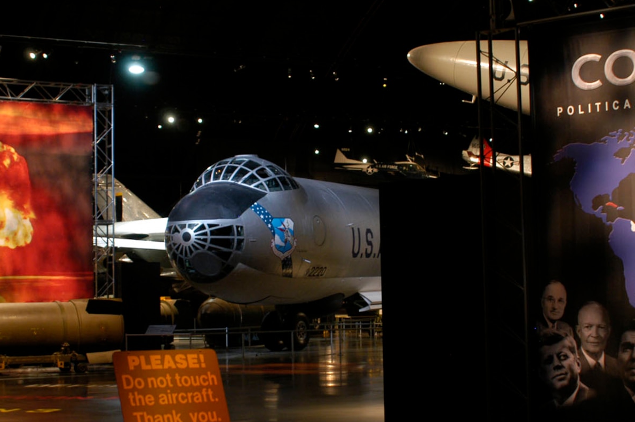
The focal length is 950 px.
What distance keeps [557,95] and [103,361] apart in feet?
52.1

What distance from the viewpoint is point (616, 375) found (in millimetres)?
8911

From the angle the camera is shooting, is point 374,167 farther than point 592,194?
Yes

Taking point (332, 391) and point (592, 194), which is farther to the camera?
point (332, 391)

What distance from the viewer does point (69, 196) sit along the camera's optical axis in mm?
26382

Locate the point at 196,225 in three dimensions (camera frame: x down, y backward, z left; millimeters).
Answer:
(340, -21470, 2738)

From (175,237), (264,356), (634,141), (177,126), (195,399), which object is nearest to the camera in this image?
(195,399)

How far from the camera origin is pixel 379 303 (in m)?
26.9

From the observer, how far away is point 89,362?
22.3 meters

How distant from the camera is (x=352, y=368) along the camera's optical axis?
2080 centimetres

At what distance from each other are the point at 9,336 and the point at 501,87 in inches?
570

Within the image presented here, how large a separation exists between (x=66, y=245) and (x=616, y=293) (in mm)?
19657

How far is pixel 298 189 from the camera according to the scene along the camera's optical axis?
2326 cm

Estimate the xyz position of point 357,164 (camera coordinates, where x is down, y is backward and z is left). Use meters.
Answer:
(-2.02, -41.26, -1.76)

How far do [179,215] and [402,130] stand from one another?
737 inches

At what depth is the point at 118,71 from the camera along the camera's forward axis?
33.8 m

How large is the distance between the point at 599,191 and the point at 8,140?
20.0m

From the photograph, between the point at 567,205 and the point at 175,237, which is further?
the point at 175,237

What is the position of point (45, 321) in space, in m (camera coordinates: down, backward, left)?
(2.50, -21.43, 6.12)

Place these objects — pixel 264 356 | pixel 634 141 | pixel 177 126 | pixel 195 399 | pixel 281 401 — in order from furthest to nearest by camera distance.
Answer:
pixel 177 126 > pixel 264 356 > pixel 281 401 > pixel 634 141 > pixel 195 399

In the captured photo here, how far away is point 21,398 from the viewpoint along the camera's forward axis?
16.2 metres

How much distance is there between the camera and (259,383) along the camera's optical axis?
17.5m

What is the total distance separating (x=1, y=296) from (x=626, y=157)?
1969cm
